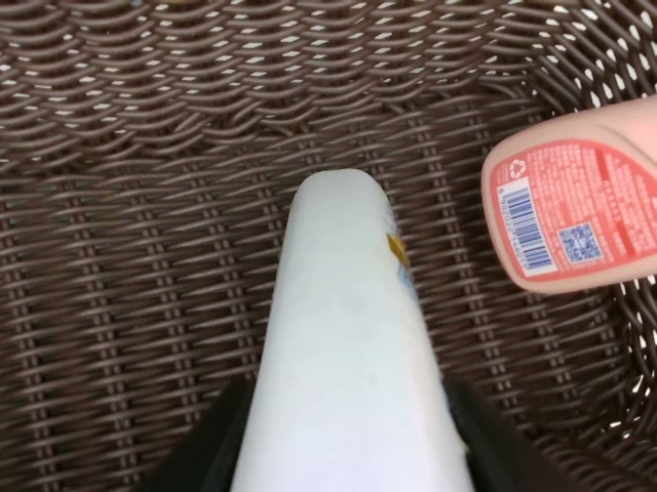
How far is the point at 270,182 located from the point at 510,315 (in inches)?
4.06

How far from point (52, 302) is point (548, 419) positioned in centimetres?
18.3

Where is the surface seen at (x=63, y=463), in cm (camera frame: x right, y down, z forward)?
(-9.0, 7.4, 21.2)

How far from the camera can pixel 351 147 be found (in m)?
0.238

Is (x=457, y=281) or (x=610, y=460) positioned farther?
(x=457, y=281)

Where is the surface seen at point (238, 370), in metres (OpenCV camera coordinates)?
(-0.032, 0.045, 0.223)

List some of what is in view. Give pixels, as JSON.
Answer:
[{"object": "white blue-capped bottle", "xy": [349, 339]}]

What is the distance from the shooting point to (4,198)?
0.222 m

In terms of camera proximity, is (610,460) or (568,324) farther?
(568,324)

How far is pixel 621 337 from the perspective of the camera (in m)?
0.238

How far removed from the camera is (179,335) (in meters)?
0.222

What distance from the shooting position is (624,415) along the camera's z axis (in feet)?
0.752

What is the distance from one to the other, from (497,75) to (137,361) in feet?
0.560

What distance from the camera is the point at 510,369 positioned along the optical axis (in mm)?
233

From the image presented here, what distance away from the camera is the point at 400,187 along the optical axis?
238 millimetres

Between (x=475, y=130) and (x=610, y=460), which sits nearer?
(x=610, y=460)

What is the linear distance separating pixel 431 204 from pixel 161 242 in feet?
0.334

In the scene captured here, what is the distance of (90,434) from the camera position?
21.4 cm
